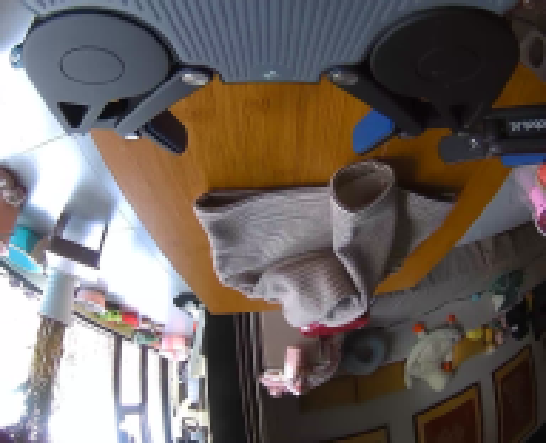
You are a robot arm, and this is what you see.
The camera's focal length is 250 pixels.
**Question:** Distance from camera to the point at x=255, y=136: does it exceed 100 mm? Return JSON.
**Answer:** {"estimate": true}

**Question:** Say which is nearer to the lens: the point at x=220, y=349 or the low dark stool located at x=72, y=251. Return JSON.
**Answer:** {"estimate": "low dark stool located at x=72, y=251"}

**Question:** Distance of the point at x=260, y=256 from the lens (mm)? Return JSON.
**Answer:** {"estimate_mm": 338}

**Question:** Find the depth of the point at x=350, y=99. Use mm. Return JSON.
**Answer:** {"estimate_mm": 183}

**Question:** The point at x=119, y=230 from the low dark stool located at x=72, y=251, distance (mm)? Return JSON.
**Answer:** {"estimate_mm": 291}

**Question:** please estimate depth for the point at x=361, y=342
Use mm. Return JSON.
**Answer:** {"estimate_mm": 1337}

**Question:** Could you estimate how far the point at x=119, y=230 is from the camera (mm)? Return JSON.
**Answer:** {"estimate_mm": 1170}

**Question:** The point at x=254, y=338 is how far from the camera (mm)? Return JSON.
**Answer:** {"estimate_mm": 1109}

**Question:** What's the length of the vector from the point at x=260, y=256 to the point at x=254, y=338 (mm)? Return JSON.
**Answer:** {"estimate_mm": 948}

